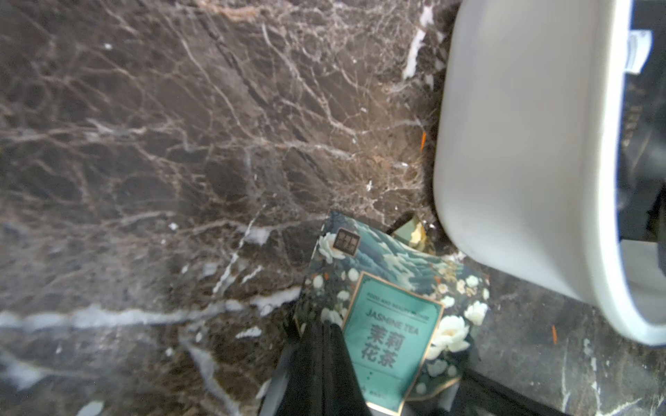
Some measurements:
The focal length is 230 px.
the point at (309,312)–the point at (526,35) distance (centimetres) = 12
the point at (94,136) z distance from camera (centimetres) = 7
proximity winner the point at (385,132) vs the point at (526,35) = point at (526,35)
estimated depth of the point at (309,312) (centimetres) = 9
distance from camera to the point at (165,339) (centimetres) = 8
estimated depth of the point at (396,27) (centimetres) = 11
